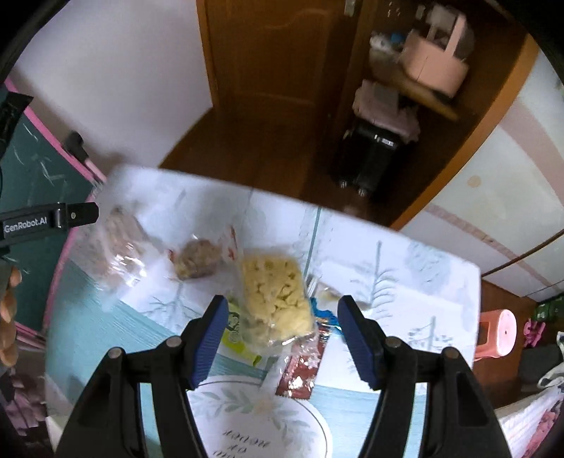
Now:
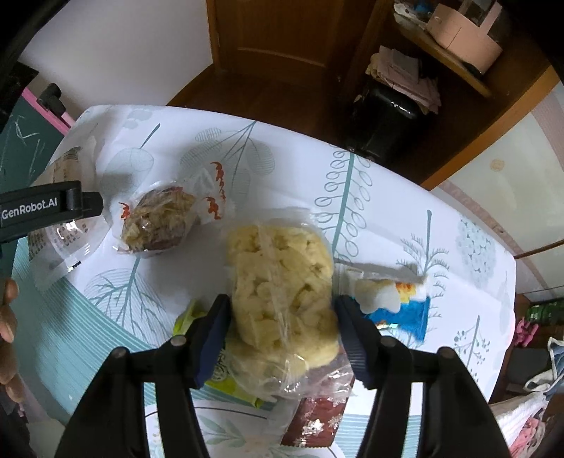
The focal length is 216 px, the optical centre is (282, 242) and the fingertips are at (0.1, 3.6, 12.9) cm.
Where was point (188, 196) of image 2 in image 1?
[214, 247]
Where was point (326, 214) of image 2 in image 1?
[300, 252]
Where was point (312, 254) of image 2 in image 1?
[288, 269]
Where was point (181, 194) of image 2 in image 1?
[210, 246]
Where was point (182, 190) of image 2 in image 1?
[210, 243]
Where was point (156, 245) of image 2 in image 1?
[197, 276]
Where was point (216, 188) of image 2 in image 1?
[232, 241]
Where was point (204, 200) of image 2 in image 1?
[226, 250]
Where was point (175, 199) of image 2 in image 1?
[207, 249]
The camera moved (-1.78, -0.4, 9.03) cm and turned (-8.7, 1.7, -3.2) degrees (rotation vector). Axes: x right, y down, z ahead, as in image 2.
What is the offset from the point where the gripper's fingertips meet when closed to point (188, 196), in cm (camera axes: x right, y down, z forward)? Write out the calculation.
Match in image 1: (214, 247)
Lens distortion: too large to triangulate
Depth by eye ~ 12.0 cm
Right of the camera ~ -5.7 cm
Down from the camera ~ -2.8 cm
From the fingertips = (right, down, depth) - fingertips = (-5.7, -2.8, 12.0) - (0.1, 3.6, 12.9) = (-5.8, -6.4, -0.9) cm
Would the fingertips close on that exact spot? no
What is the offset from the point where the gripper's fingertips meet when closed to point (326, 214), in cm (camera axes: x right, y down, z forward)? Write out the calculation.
Match in image 1: (300, 252)
Lens distortion: small
Without the rotation = (300, 252) rotated by (8.7, -1.7, 3.2) degrees = (294, 220)
Shift in x = 294 - 326 = -32 px
Pixels from centre = 294 - 282 = 12 px
Depth = (focal length * move right - pixels from centre * move ahead) / shift = (216 * (-1.78) - 12 * 9.03) / (-32) = (-384.48 - 108.36) / (-32) = -492.84 / (-32) = 15.4 cm
Right of the camera = (x - centre x) * depth / focal length = (326 - 282) * 15.4 / 216 = 3.1 cm
Down from the camera = (y - centre y) * depth / focal length = (214 - 242) * 15.4 / 216 = -2.0 cm
From the fingertips = (right, down, depth) - fingertips = (3.1, -2.0, 15.4) - (0.1, 3.6, 12.9) = (3.0, -5.6, 2.5) cm
Would the fingertips close on that exact spot? no
